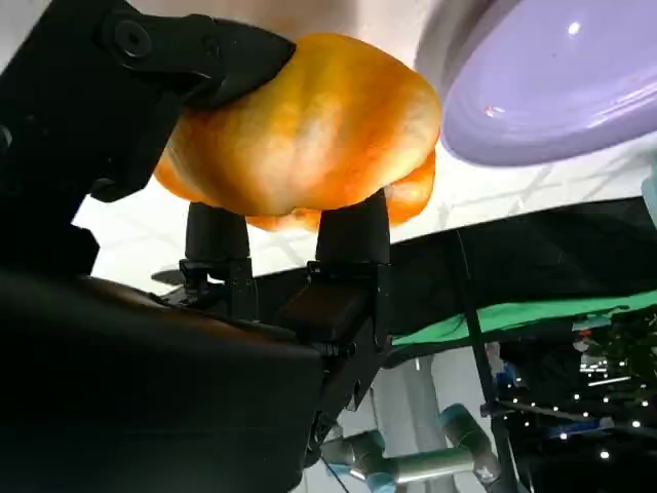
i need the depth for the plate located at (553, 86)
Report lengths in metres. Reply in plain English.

0.233 meters, roughly.

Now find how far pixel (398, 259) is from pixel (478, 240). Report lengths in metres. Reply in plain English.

Estimated: 0.162 meters.

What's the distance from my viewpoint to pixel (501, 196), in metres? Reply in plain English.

It's 0.424 meters away.

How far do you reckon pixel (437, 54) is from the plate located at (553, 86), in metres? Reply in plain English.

~0.090 meters

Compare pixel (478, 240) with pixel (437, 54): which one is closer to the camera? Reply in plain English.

I'd say pixel (437, 54).

